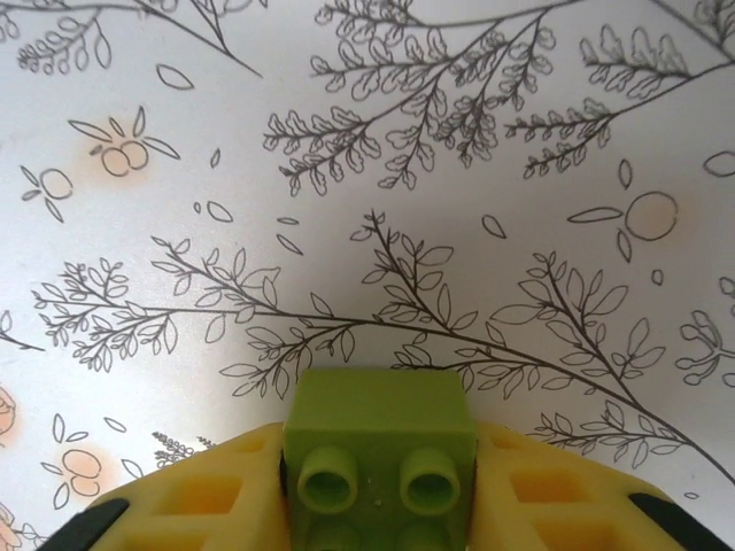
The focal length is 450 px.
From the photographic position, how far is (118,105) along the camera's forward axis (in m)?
0.08

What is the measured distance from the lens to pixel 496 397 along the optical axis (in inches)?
3.61

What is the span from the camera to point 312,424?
77mm

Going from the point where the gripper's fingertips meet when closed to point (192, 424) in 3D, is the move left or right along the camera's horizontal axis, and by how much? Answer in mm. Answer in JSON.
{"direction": "left", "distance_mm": 40}

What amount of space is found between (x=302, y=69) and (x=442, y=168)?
2.9 cm

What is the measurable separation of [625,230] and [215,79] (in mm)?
76

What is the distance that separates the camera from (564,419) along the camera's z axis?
0.304ft

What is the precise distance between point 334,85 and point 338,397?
5.5 cm

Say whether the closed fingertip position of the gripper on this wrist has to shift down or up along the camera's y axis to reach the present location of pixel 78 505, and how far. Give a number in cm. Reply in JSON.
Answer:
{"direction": "down", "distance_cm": 2.0}

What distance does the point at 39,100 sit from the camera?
0.08m

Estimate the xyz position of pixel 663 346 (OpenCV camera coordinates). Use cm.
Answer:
(5.7, 1.4, 8.7)

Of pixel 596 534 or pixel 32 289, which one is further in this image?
pixel 32 289

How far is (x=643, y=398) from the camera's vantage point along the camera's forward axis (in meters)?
0.09

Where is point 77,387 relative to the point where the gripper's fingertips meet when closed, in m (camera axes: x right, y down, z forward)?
(-0.065, -0.011, 0.003)

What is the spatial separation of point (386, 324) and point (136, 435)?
2.46 inches

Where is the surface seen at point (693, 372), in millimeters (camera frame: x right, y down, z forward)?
(64, 19, 88)

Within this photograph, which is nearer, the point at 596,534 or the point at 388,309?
the point at 596,534

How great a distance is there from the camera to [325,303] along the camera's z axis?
8.7cm

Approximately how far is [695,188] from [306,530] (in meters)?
0.09

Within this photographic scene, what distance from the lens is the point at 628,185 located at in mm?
78

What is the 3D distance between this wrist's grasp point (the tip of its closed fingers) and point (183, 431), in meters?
0.04

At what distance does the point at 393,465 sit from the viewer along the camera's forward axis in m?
0.08

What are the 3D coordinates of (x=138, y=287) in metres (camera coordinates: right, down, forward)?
(-0.046, 0.002, 0.088)

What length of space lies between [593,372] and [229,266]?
7.5 cm
